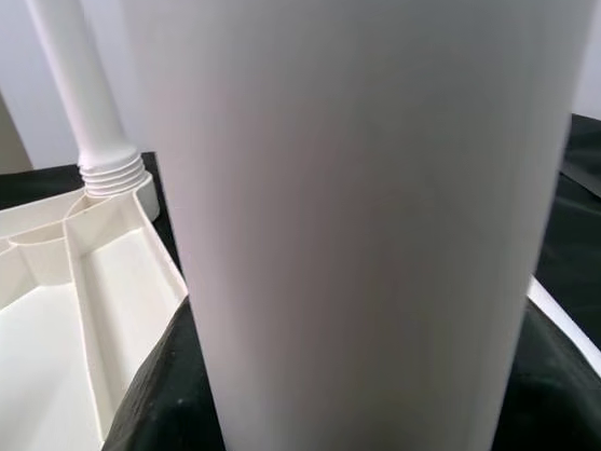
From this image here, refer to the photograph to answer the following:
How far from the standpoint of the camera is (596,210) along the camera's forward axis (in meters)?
0.342

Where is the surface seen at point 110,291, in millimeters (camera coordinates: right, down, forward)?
(-121, 42, 276)

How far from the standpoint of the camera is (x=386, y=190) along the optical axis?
46mm

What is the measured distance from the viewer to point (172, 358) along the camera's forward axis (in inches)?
2.47

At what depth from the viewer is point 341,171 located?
0.045m

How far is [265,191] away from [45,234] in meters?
0.308

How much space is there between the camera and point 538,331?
0.065 m

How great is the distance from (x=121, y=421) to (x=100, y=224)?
0.287 metres

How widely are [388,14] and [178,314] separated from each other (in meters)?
0.056

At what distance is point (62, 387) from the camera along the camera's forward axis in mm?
215

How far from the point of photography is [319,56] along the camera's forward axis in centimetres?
4.1

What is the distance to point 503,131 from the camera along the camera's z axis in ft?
0.152

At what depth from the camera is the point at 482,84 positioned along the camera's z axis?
4.3 centimetres

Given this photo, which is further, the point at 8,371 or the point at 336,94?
the point at 8,371

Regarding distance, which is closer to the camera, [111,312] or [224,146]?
[224,146]

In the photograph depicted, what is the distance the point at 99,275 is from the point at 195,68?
0.280 meters

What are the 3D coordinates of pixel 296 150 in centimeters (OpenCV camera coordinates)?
(0.0, -0.8, 4.5)

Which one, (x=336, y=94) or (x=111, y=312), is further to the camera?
(x=111, y=312)

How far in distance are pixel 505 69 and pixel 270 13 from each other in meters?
0.024

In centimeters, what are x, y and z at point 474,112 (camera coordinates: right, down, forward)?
(1.8, -1.1, 4.4)
